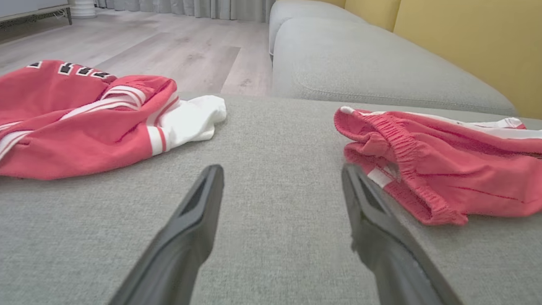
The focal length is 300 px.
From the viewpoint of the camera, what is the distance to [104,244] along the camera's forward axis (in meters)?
0.207

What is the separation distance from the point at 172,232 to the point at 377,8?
2059 millimetres

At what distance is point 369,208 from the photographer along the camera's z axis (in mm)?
83

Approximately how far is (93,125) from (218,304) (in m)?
0.195

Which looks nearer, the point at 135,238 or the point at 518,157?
the point at 135,238

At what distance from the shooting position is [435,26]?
116.7 centimetres

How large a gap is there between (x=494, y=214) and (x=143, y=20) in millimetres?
3404

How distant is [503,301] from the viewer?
7.46 inches

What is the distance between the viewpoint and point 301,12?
5.516 feet

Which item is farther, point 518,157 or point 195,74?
point 195,74

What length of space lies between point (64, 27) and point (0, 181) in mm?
2853

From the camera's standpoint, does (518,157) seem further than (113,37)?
No

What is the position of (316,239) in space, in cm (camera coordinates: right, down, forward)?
(3.3, 6.4, 22.0)

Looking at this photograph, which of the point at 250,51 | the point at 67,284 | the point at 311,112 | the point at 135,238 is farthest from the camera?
the point at 250,51

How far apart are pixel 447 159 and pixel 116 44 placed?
2.377 m

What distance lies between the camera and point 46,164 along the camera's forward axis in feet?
0.808

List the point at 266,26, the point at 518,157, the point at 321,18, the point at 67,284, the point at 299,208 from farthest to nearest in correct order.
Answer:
the point at 266,26 > the point at 321,18 > the point at 518,157 > the point at 299,208 > the point at 67,284

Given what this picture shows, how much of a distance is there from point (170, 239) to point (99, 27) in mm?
3063

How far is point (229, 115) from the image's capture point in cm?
38.3

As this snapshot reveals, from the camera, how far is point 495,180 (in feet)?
0.775

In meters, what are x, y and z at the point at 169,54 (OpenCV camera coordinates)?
(-0.673, -0.659, 2.030)

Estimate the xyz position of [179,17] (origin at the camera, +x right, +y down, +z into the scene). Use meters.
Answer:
(-1.005, -1.494, 3.342)

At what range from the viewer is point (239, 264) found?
20.1 cm
